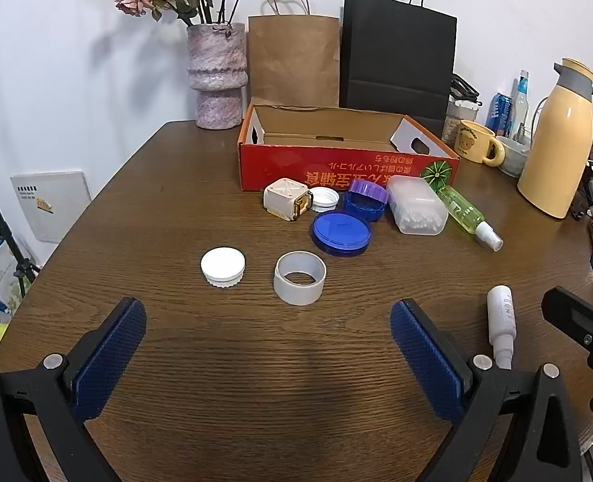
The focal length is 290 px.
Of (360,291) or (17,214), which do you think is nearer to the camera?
(360,291)

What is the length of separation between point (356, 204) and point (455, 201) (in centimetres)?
15.0

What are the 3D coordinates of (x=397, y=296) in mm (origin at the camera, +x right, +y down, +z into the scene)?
(97, 54, 262)

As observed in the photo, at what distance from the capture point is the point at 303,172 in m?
0.371

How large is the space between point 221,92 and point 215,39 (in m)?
0.119

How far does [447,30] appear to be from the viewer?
0.444 metres

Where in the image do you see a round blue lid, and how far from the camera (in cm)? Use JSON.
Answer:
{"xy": [341, 233], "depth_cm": 30.8}

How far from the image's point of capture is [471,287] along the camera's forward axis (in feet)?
0.898

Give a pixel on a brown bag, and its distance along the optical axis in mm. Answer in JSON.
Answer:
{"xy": [293, 58], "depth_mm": 532}

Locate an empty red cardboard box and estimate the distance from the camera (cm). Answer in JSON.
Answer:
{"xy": [316, 166], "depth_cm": 36.6}

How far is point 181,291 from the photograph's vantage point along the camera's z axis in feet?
0.813

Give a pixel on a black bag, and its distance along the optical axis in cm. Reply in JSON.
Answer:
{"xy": [399, 62], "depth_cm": 50.3}

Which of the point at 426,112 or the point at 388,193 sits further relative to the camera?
the point at 426,112

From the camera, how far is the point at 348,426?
0.169 metres

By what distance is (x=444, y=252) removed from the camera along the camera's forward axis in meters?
0.316

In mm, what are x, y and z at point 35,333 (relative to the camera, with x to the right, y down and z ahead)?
(-238, 96, 177)

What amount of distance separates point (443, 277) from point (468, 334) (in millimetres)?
74

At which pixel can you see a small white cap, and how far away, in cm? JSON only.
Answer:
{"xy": [324, 197], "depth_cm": 36.0}

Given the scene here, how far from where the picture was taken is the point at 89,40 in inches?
18.63

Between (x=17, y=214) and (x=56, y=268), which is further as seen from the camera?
(x=17, y=214)

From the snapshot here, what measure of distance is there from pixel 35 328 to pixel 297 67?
63.9cm

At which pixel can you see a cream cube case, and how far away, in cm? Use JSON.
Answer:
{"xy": [287, 199], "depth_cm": 32.6}

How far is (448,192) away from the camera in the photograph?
1.229 feet
